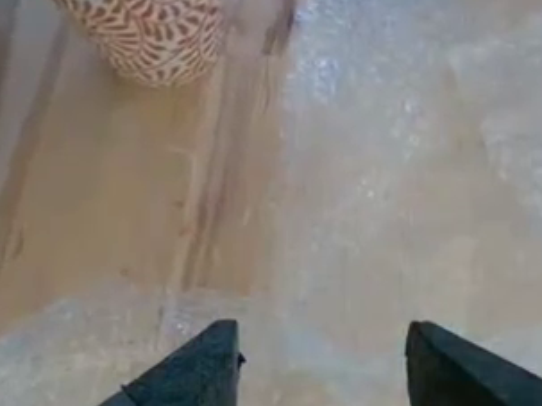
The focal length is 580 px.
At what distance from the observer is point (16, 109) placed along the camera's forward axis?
1.021 ft

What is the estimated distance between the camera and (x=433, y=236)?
259 mm

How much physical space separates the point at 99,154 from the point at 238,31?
3.93 inches

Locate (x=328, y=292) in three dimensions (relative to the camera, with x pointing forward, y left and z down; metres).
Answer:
(0.253, -0.025, 0.039)

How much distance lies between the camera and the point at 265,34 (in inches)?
12.42

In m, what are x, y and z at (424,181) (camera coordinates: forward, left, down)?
(0.271, -0.071, -0.009)

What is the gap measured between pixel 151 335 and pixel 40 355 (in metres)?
0.051

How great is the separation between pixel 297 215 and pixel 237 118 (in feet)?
0.203

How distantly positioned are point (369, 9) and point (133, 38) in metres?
0.128

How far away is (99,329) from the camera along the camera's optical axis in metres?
0.254

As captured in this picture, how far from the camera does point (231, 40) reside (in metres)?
0.316

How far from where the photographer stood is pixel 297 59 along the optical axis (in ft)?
1.006

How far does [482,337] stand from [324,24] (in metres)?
0.178

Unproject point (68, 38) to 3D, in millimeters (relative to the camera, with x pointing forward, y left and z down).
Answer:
(329, 113, -92)

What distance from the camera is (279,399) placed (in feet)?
0.771

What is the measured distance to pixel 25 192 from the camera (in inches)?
11.37

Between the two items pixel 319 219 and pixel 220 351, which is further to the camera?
pixel 319 219

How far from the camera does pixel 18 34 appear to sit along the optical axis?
0.334 m

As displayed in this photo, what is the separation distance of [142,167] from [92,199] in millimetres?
29

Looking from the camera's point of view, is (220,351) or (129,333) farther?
(129,333)
